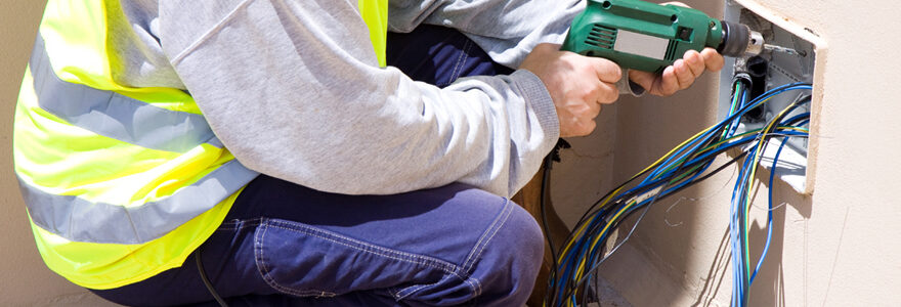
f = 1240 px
Tell me: the spot at pixel 409,18 or the spot at pixel 233,5, which is nearer the camera?
The spot at pixel 233,5
How far into the scene is the trouser pocket at pixel 340,264, counting from the camera? In m, please.
1.39 meters
Okay, the spot at pixel 683,121 versus the reflective silver stripe on vest at pixel 134,217: which one's closer to the camera?
The reflective silver stripe on vest at pixel 134,217
How far into the scene is the spot at pixel 306,131, counting from the camera? In m, please.
1.28 meters
How far apart are the trouser pocket at pixel 340,264 and the reflective silver stripe on vest at pixel 134,217 in real space, point to point? In m, please.
0.23 meters
